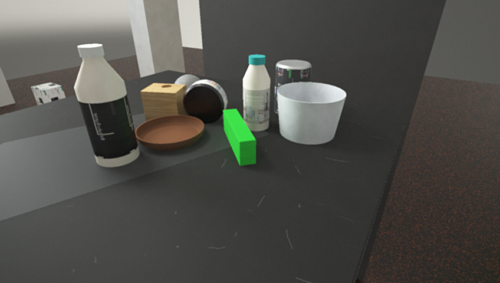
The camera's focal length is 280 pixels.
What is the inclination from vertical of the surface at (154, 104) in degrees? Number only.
0
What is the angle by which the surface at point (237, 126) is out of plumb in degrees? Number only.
90
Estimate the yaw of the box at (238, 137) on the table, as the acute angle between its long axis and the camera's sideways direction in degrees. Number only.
75
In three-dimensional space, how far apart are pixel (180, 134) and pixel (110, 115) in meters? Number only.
0.15
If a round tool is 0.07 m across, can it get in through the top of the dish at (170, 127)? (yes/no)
yes
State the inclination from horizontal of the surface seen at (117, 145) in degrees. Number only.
90
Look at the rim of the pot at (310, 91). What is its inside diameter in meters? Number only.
0.12
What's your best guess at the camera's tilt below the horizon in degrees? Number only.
28
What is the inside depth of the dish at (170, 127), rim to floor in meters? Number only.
0.02
